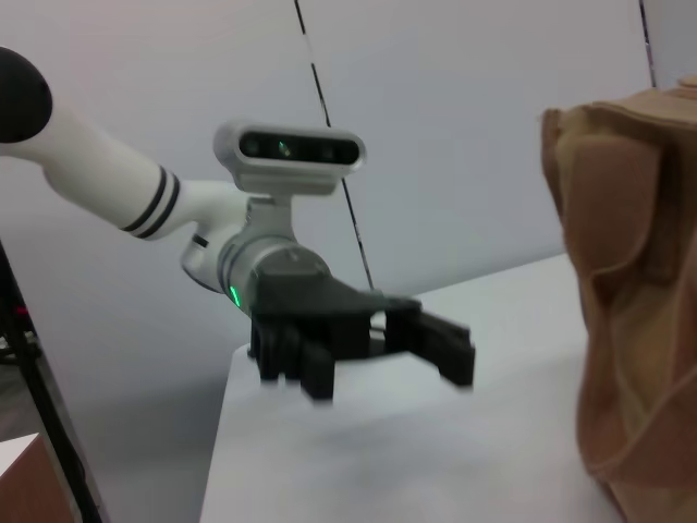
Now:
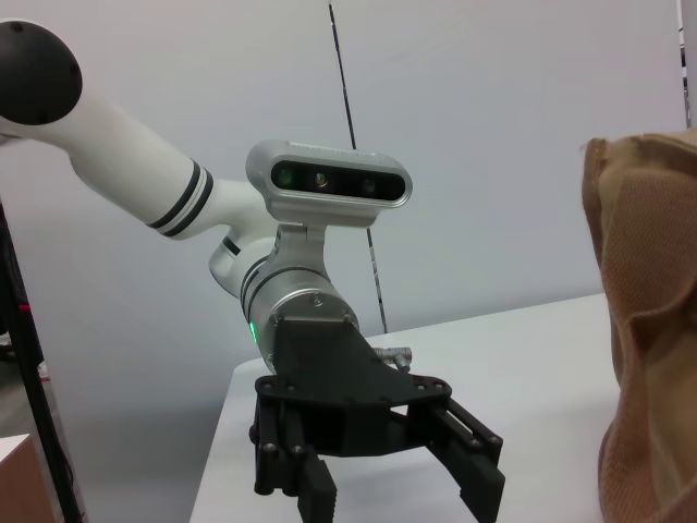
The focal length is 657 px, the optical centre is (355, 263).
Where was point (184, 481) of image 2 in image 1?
[194, 463]
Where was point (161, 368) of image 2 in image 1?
[162, 358]
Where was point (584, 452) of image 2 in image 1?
[569, 403]
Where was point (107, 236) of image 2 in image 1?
[96, 235]
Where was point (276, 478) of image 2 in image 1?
moved
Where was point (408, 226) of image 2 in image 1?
[390, 199]
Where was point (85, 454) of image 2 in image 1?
[96, 447]
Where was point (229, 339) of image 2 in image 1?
[225, 324]
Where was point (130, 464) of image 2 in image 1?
[140, 453]
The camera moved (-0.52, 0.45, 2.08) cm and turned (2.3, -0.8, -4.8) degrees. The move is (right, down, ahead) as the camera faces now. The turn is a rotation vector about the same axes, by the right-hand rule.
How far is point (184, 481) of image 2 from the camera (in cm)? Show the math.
In image 1: (194, 463)
Lens distortion: small
Corrected for the turn = (194, 463) rotated by (-2.3, 0.8, 4.8) degrees = (184, 477)
Disparity in y = 477 - 481 = -4 px, too small to triangulate
Depth by eye ~ 87.2 cm
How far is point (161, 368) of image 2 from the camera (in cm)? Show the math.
In image 1: (162, 358)
Lens distortion: small
Corrected for the turn = (162, 358) rotated by (-2.3, 0.8, 4.8) degrees = (162, 368)
Disparity in x = 162 - 161 = 1 px, too small to triangulate
Depth by eye ~ 83.8 cm
